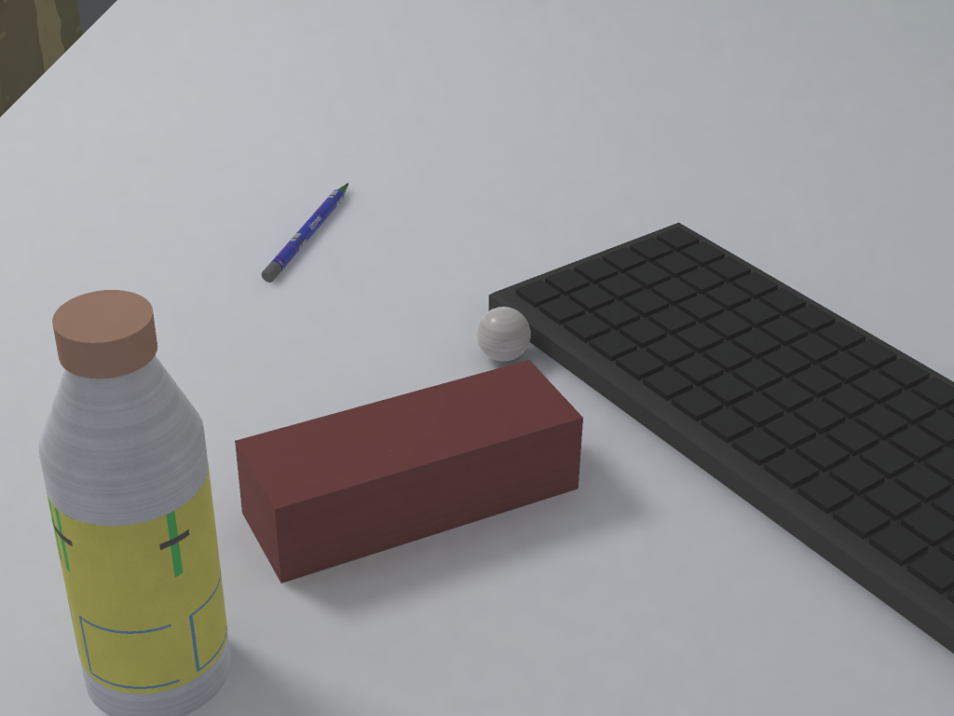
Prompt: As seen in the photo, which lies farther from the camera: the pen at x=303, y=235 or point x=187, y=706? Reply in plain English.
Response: Between the pen at x=303, y=235 and point x=187, y=706, the more distant from the lens is the pen at x=303, y=235.

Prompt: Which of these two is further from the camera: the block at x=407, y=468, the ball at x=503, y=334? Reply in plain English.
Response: Measured from the camera, the farther of the block at x=407, y=468 and the ball at x=503, y=334 is the ball.

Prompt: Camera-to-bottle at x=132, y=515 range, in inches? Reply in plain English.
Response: The distance between the lens and the bottle at x=132, y=515 is 17.5 inches.

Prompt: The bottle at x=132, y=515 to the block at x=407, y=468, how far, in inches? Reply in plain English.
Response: Between the bottle at x=132, y=515 and the block at x=407, y=468, the distance is 5.4 inches.

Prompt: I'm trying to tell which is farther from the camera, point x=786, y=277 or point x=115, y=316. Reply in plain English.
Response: Between point x=786, y=277 and point x=115, y=316, the more distant from the lens is point x=786, y=277.

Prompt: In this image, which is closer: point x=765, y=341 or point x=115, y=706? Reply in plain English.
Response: Between point x=765, y=341 and point x=115, y=706, the one more in the foreground is point x=115, y=706.

